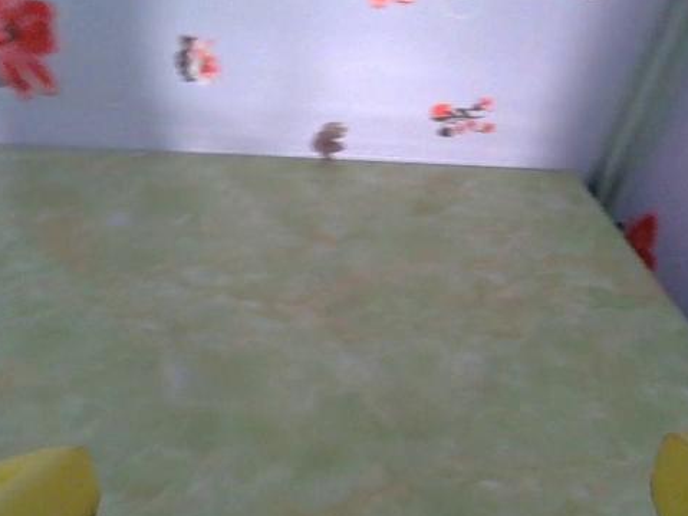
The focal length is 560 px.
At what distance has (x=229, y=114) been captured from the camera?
552mm

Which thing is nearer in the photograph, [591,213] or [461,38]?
[461,38]

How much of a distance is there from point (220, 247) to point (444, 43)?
28.4 centimetres

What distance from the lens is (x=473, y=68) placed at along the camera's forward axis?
21.34 inches

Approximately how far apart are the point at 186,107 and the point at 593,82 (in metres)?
0.411

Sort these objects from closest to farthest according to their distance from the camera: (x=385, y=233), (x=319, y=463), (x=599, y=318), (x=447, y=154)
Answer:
(x=319, y=463) → (x=599, y=318) → (x=385, y=233) → (x=447, y=154)

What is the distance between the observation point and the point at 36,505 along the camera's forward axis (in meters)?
0.082

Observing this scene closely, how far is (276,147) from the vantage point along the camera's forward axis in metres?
0.578

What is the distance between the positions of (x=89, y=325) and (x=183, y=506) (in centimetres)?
15.0

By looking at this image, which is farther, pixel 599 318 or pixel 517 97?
pixel 517 97

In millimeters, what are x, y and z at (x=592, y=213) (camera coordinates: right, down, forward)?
(253, -45, 558)

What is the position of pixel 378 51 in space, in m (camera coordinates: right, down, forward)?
(0.033, -0.196, 0.524)

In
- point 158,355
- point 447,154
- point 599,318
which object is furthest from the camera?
point 447,154

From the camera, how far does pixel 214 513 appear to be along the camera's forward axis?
292 mm

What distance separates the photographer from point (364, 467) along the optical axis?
0.320 m

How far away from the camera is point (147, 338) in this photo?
378mm

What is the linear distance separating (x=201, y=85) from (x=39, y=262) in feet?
0.716

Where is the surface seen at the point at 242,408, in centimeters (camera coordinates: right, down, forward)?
(-6.2, 9.1, 34.3)

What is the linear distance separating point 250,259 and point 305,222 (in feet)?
0.229

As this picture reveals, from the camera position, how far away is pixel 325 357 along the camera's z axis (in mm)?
380

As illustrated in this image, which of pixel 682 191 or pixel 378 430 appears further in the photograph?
pixel 682 191

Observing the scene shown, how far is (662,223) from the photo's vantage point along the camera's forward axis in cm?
54.8

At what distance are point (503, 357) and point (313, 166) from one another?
0.282 meters
